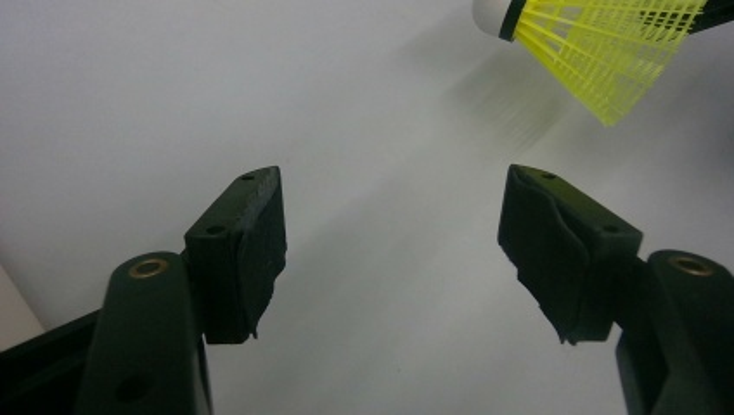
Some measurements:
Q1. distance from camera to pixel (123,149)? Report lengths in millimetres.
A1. About 169 mm.

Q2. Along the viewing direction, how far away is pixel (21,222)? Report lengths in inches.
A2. About 6.0 in.

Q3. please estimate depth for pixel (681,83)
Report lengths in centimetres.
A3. About 24.2 cm.

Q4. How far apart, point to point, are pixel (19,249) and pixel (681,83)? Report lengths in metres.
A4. About 0.368 m.

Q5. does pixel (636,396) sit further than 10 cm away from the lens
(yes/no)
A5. No.

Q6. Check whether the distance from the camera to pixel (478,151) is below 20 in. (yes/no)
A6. Yes.

